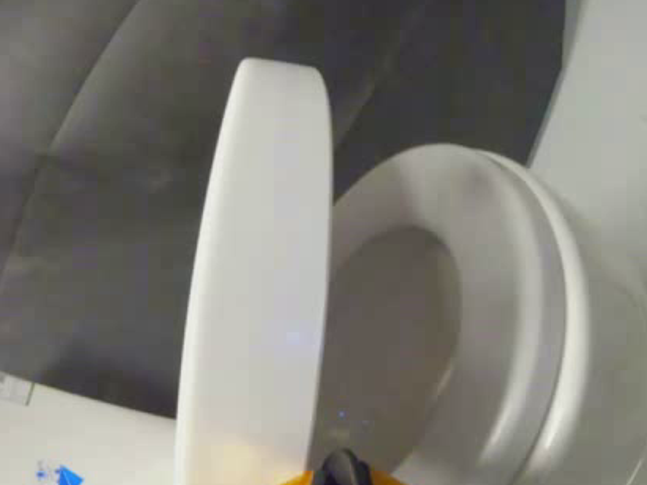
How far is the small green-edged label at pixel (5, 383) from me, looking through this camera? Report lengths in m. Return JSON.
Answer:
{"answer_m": 0.462}
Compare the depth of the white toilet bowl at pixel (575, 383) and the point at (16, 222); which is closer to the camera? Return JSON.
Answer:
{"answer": "white toilet bowl at pixel (575, 383)"}
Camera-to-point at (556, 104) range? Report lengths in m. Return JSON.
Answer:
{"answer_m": 0.809}
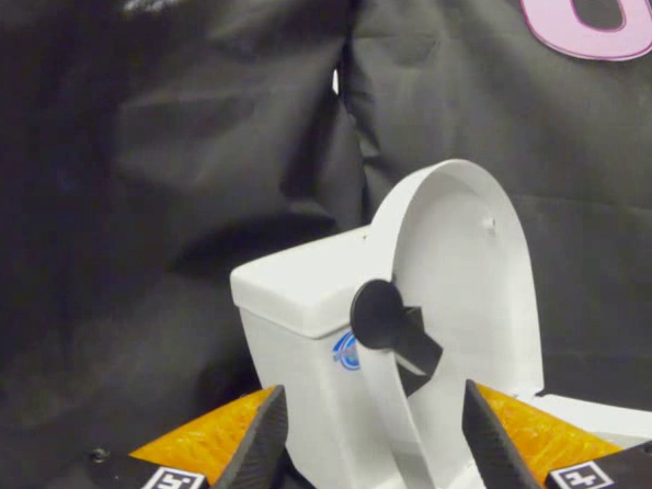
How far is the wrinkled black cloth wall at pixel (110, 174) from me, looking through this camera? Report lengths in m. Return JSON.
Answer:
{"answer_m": 0.323}
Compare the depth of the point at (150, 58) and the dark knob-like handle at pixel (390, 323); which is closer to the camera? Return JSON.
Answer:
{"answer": "dark knob-like handle at pixel (390, 323)"}
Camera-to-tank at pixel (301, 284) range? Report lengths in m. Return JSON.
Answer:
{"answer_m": 0.263}
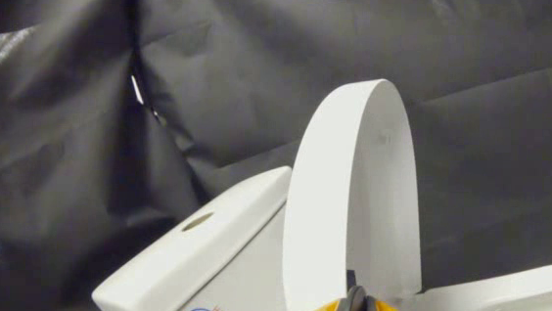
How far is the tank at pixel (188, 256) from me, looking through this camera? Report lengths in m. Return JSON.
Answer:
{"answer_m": 0.272}
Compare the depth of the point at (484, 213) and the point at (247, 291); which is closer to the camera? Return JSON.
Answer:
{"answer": "point at (247, 291)"}
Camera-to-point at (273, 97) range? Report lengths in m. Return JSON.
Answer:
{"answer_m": 0.667}
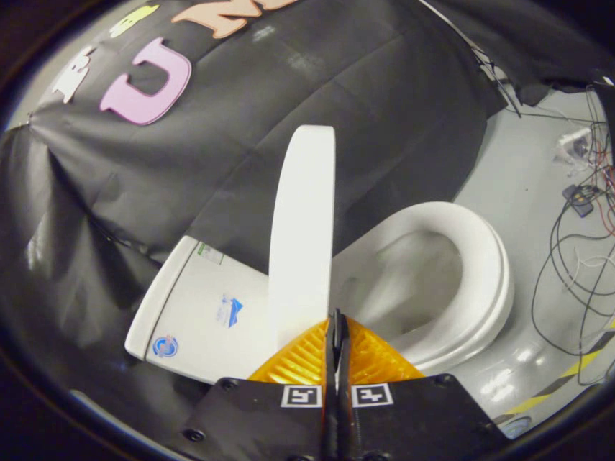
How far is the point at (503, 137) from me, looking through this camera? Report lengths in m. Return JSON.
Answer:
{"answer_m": 0.680}
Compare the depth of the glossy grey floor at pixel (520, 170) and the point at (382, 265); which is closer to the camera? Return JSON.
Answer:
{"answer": "point at (382, 265)"}
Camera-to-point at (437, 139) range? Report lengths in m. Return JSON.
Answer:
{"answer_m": 0.662}
